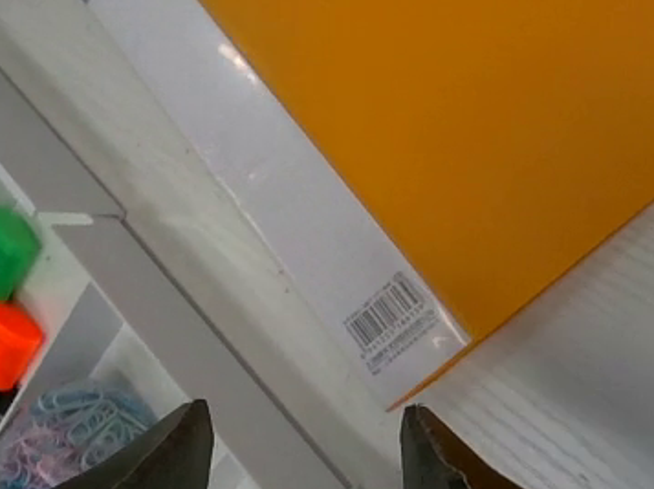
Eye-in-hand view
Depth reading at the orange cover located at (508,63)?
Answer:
Maybe 20.0 cm.
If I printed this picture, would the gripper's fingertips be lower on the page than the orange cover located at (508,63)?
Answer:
Yes.
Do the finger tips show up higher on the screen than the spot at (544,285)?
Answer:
No.
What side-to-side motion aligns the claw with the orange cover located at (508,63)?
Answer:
About 5.4 cm right, I think.
